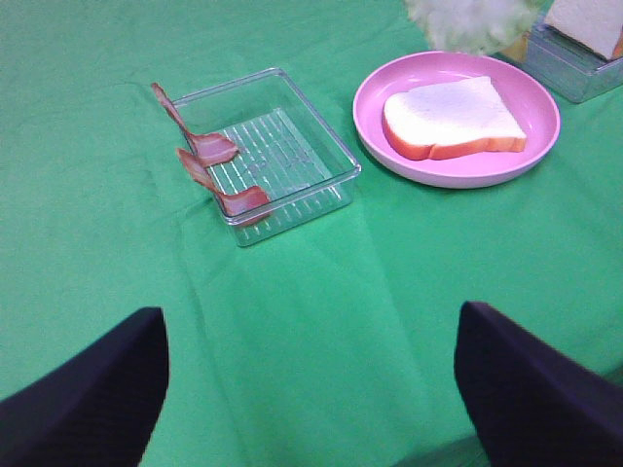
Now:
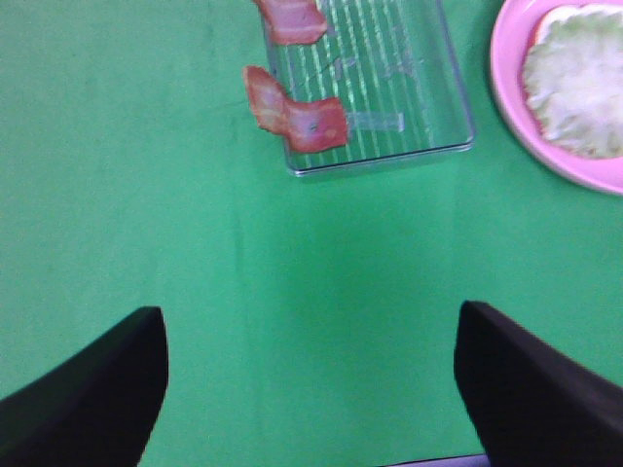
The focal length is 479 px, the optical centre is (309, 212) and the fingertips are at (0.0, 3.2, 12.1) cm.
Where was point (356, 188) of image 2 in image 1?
[288, 240]
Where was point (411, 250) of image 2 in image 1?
[347, 272]
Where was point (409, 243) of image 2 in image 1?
[344, 267]
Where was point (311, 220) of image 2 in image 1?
[257, 273]
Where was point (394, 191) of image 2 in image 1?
[320, 234]
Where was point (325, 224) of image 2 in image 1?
[269, 272]
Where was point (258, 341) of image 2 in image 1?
[230, 392]
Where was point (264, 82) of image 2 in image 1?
[193, 160]
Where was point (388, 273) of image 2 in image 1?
[334, 297]
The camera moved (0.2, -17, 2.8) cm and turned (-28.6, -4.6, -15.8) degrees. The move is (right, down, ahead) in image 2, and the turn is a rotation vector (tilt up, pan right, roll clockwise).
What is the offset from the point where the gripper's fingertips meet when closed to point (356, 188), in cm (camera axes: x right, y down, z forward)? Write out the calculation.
Match in image 1: (288, 240)
Lens distortion: small
With the camera's turn undone = (288, 240) rotated by (28.6, 4.6, 15.8) degrees = (355, -13)
Parallax in y = -13 - 188 = -201 px
Pixels from centre = -13 - 212 = -225 px
Depth = (focal length × move down - pixels from centre × move ahead) / parallax = (479 × (-17) - (-225) × 2.8) / (-201) = (-8143 - (-630)) / (-201) = -7513 / (-201) = 37.4 cm
Right of the camera = (x - centre x) × depth / focal length = (356 - 309) × 37.4 / 479 = 3.7 cm
Down from the camera = (y - centre y) × depth / focal length = (188 - 212) × 37.4 / 479 = -1.9 cm
From the fingertips = (right, down, depth) - fingertips = (3.7, -1.9, 37.4) - (0.0, 3.2, 12.1) = (3.7, -5.1, 25.3) cm
If I closed now, would that point be between the fingertips? no
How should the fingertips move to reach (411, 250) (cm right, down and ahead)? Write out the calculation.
Match in image 1: (347, 272)
Lens distortion: small
With the camera's turn undone = (347, 272) rotated by (28.6, 4.6, 15.8) degrees = (406, 41)
Parallax in y = 41 - 250 = -209 px
Pixels from centre = 41 - 212 = -171 px
Depth = (focal length × move down - pixels from centre × move ahead) / parallax = (479 × (-17) - (-171) × 2.8) / (-209) = (-8143 - (-478.8)) / (-209) = -7664.2 / (-209) = 36.7 cm
Right of the camera = (x - centre x) × depth / focal length = (411 - 309) × 36.7 / 479 = 7.8 cm
Down from the camera = (y - centre y) × depth / focal length = (250 - 212) × 36.7 / 479 = 2.9 cm
From the fingertips = (right, down, depth) - fingertips = (7.8, 2.9, 36.7) - (0.0, 3.2, 12.1) = (7.8, -0.3, 24.6) cm
If I closed now, would that point be between the fingertips? no
